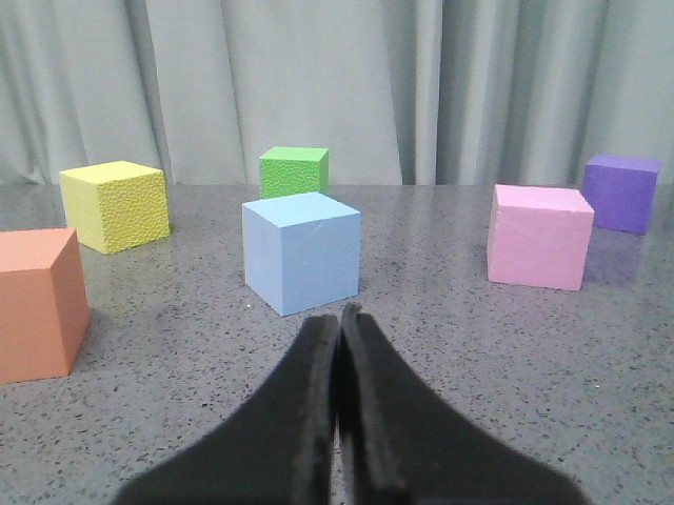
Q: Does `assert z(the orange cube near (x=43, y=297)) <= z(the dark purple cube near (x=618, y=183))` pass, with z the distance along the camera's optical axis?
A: yes
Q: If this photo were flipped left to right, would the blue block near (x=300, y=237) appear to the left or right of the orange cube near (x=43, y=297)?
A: left
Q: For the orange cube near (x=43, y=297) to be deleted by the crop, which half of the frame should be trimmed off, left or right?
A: left
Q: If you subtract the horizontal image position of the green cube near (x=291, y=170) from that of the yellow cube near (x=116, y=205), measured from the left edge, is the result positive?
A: no
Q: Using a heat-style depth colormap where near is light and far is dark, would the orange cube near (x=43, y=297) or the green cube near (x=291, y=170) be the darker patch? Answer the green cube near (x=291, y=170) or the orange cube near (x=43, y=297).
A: the green cube
